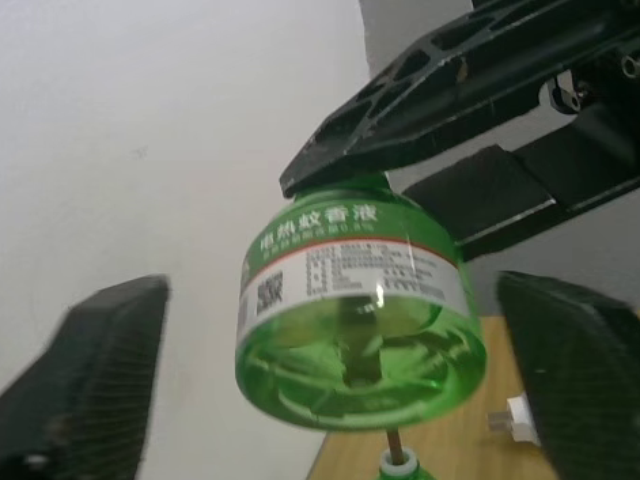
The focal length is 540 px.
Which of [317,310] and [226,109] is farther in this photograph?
[226,109]

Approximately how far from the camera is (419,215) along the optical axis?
10.1 cm

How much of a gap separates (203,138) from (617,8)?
23.2 cm

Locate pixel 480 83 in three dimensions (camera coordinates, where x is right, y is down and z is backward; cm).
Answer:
(2.9, -2.8, -9.9)

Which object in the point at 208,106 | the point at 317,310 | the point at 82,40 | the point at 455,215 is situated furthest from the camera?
the point at 208,106

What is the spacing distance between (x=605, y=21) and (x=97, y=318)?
0.102 metres

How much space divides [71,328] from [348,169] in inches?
2.07

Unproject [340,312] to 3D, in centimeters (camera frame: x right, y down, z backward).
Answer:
(0.3, 1.1, -8.4)

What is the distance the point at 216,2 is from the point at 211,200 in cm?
13.0

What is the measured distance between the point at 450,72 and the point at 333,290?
45 mm

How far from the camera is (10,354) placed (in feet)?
0.574

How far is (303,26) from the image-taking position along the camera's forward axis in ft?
1.505

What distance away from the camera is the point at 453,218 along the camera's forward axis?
0.406 ft

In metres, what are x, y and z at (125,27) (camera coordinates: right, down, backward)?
(-0.091, -0.099, -0.247)

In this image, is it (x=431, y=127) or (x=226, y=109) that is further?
(x=226, y=109)

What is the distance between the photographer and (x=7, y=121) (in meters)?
0.183

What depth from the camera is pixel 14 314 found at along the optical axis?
0.178 metres

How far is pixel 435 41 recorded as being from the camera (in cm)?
10.2

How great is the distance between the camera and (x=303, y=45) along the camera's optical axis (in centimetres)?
45.4

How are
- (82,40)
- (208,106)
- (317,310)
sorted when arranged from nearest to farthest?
1. (317,310)
2. (82,40)
3. (208,106)

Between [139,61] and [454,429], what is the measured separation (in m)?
0.320

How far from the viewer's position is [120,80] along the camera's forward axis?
24.0cm

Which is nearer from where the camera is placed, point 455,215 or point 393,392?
point 393,392
